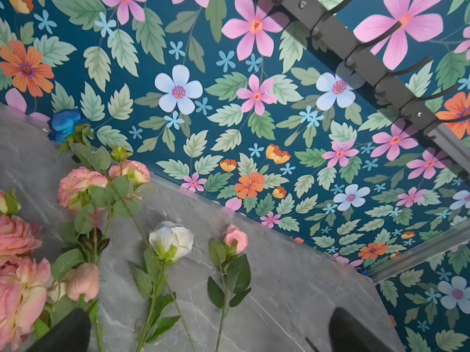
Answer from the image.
[request] If the robot was trying to centre the close pink rosebud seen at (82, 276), did its aim overshoot to the left? Answer in JSON.
[reply] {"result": "no"}
[request] Does dragging the pink rose seen at (14, 293) leftward take it away from the middle of the image? Answer in JSON.
[reply] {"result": "yes"}
[request] Suppose two grippers wait at opposite side edges of the image. Which one, left or right, has the longer reach to the close pink rosebud? Answer in JSON.
[reply] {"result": "right"}
